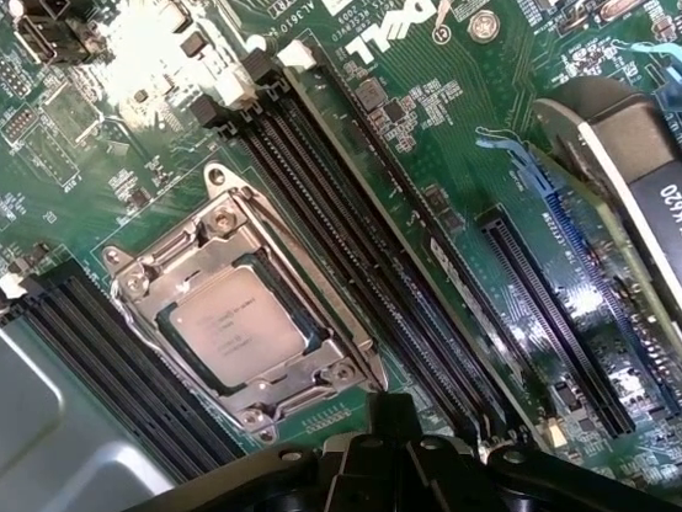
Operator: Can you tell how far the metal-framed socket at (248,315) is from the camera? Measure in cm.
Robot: 17.4 centimeters
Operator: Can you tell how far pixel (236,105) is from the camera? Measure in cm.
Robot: 13.7 centimeters
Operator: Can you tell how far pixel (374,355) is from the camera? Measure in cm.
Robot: 17.6 centimeters
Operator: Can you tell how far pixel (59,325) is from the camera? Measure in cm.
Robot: 19.9 centimeters
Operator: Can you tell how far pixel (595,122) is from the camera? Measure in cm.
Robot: 7.6 centimeters
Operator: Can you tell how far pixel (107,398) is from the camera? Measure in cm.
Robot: 21.0 centimeters
